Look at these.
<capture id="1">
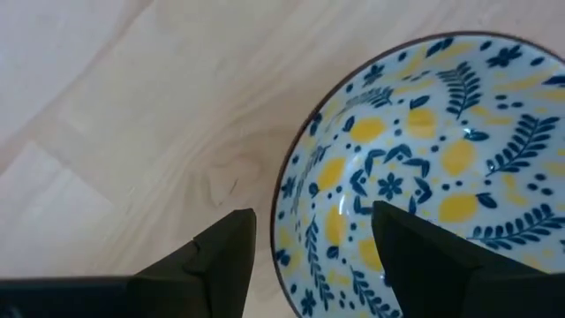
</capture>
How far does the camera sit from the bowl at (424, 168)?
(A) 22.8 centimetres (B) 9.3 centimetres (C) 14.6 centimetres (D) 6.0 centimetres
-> (C) 14.6 centimetres
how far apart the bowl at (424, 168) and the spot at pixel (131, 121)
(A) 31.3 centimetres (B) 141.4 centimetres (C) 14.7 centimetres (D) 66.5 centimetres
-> (C) 14.7 centimetres
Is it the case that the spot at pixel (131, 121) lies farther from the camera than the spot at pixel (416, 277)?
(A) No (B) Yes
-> (B) Yes
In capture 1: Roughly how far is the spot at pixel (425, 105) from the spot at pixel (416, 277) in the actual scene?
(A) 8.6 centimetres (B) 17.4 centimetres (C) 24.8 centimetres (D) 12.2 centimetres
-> (A) 8.6 centimetres
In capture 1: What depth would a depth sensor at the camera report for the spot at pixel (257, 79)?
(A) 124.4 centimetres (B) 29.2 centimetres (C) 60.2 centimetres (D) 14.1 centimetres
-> (D) 14.1 centimetres
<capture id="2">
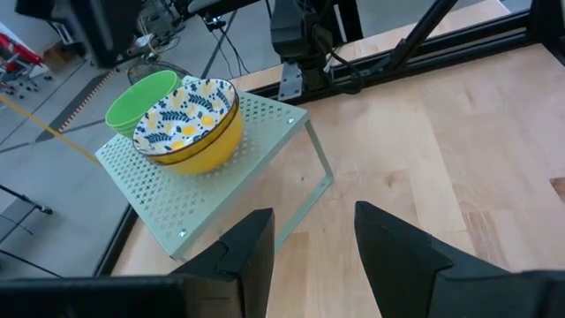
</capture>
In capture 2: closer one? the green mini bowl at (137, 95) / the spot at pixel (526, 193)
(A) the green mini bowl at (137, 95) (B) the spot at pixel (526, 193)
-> (B) the spot at pixel (526, 193)
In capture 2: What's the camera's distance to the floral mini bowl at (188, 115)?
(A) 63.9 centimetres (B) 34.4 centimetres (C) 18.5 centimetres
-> (B) 34.4 centimetres
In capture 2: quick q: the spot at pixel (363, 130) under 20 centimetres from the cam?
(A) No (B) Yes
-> (A) No
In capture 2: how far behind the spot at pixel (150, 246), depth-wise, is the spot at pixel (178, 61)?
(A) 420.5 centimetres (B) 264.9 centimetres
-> (B) 264.9 centimetres
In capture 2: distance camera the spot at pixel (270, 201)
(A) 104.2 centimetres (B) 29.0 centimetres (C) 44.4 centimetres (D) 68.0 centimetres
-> (C) 44.4 centimetres
